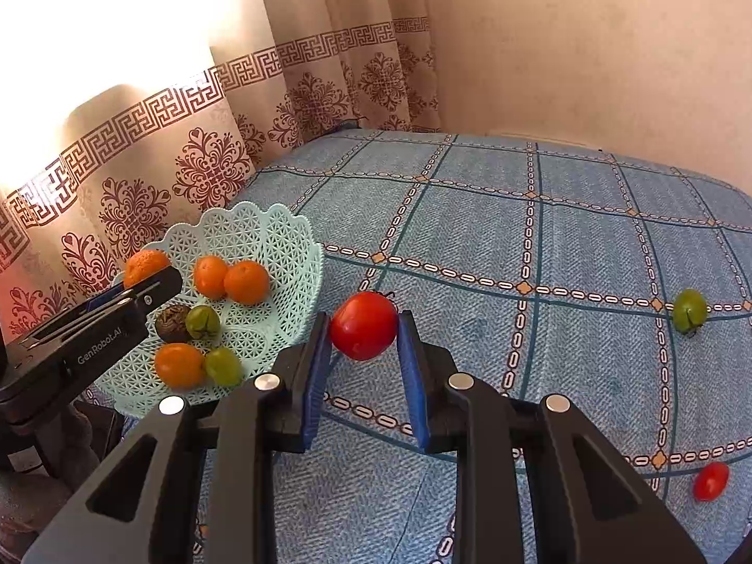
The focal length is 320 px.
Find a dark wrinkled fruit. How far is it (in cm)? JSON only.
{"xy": [171, 329], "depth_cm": 22.6}
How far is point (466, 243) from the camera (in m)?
0.28
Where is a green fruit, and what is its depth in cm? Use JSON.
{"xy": [223, 364], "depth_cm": 19.4}
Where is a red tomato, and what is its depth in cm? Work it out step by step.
Position in the image: (362, 329)
Endpoints: (340, 350), (390, 300)
Apparent size = √((390 − 340)² + (350 − 300)²) = 71 px
Actual size ≈ 2.6 cm
Distance = focal length × actual size ÷ apparent size = 320 × 2.6 ÷ 71 = 11.7 cm
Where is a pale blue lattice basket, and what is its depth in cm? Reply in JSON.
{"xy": [275, 237], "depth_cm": 28.2}
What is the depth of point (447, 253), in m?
0.27
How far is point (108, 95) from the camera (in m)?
0.29
